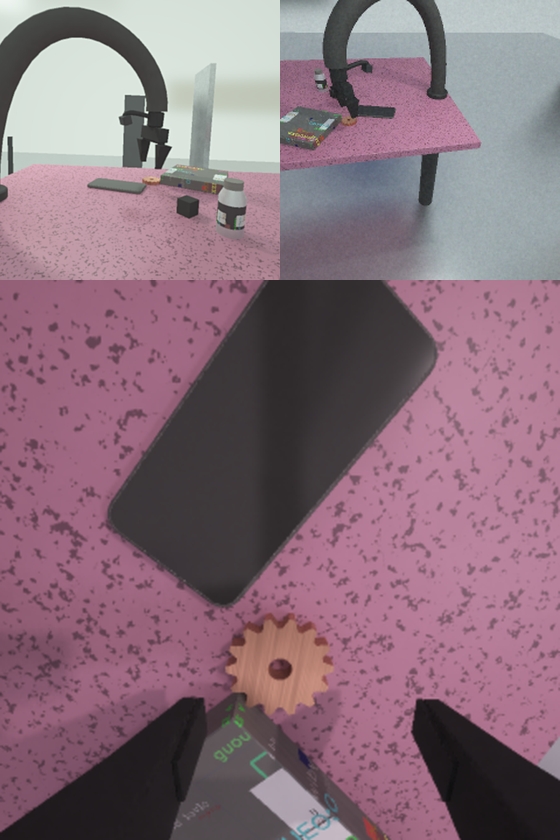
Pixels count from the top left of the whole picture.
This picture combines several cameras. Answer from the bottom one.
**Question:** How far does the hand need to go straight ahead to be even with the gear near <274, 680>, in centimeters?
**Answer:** around 3.7 centimeters

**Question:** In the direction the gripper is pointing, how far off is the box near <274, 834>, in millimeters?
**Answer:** around 15 millimeters

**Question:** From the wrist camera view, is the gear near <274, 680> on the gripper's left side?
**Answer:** yes

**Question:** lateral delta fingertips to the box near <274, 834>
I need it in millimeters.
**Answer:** 17 millimeters left

